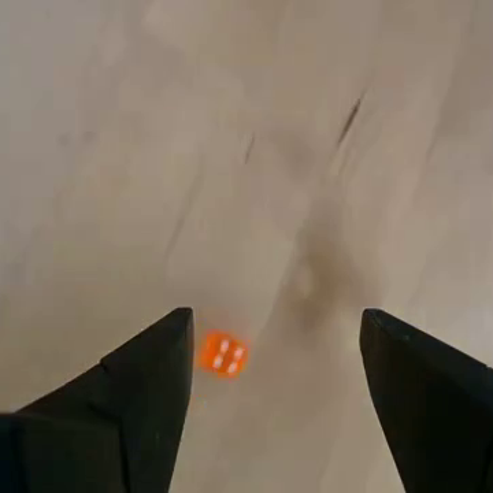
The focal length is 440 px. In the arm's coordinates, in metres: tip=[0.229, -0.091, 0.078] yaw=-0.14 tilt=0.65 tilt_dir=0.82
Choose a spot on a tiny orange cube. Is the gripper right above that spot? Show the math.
Tiny orange cube: at (225, 354)
Going straight down, the gripper lands at: (183, 328)
Error right in the picture ~ 0.017 m
Error up in the picture ~ -0.011 m
Picture right, in the arm's axes = (cos(yaw), sin(yaw)) = (cos(-0.14), sin(-0.14)) = (0.990, -0.140)
Picture up, in the arm's axes = (-sin(yaw), cos(yaw)) = (0.140, 0.990)
Move = error right * picture right + error up * picture up = 0.017 * (0.990, -0.140) + (-0.011) * (0.140, 0.990) = (0.015, -0.013) m
New position = tip + move = (0.229, -0.091) + (0.015, -0.013) = (0.244, -0.104) m
Distance to move = sqrt(0.015**2 + (-0.013)**2) = 0.01985 m
Lined up (within 0.02 m)? 0.01985 < 0.02, so yes
